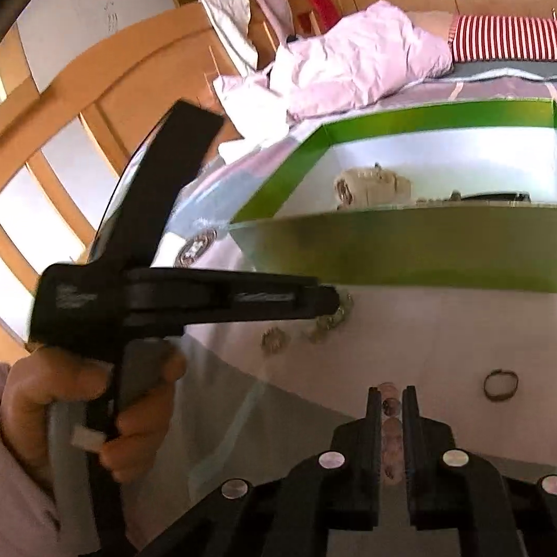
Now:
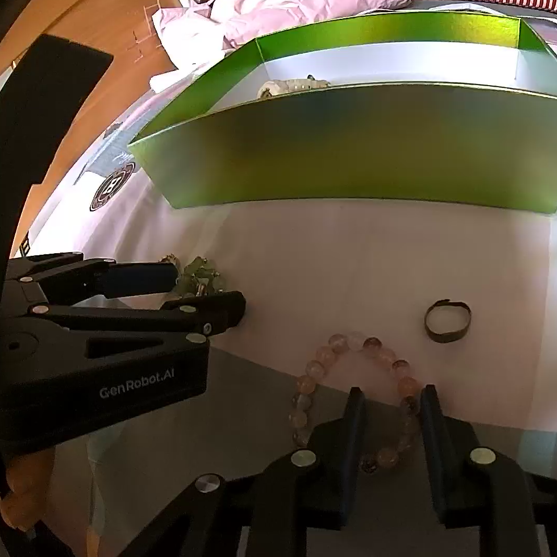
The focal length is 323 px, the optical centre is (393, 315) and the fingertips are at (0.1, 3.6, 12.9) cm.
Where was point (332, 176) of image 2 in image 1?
[406, 270]
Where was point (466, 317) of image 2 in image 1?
[514, 382]
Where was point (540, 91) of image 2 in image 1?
out of view
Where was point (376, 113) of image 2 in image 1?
[443, 226]
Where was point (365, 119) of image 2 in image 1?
[434, 231]
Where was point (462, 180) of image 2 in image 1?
[511, 274]
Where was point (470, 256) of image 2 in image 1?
[517, 334]
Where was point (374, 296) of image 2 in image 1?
[445, 368]
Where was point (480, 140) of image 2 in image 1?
[522, 244]
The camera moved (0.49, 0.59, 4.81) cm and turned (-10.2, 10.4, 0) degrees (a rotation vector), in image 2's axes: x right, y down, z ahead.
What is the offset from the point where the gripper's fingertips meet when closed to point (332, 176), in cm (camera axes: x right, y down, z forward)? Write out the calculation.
Match in image 1: (406, 270)
Lens distortion: too large to triangulate
Depth ≈ 16.3 cm
Right of the camera ≈ -3.3 cm
Down from the camera ≈ -7.6 cm
From the fingertips = (right, down, depth) - fingertips = (-3.3, -7.6, 16.3) - (0.1, 3.6, 12.9) = (-3.4, -11.2, 3.4) cm
Would the fingertips close on that exact spot? no
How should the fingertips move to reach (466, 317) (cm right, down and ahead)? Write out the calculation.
Match in image 1: (514, 382)
Lens distortion: too large to triangulate
Depth ≈ 13.7 cm
Right of the camera = (x - centre x) × depth / focal length = (466 - 393) × 13.7 / 323 = 3.1 cm
Down from the camera = (y - centre y) × depth / focal length = (317 - 315) × 13.7 / 323 = 0.1 cm
From the fingertips = (right, down, depth) - fingertips = (3.1, 0.1, 13.7) - (0.1, 3.6, 12.9) = (3.0, -3.5, 0.8) cm
Would the fingertips close on that exact spot? no
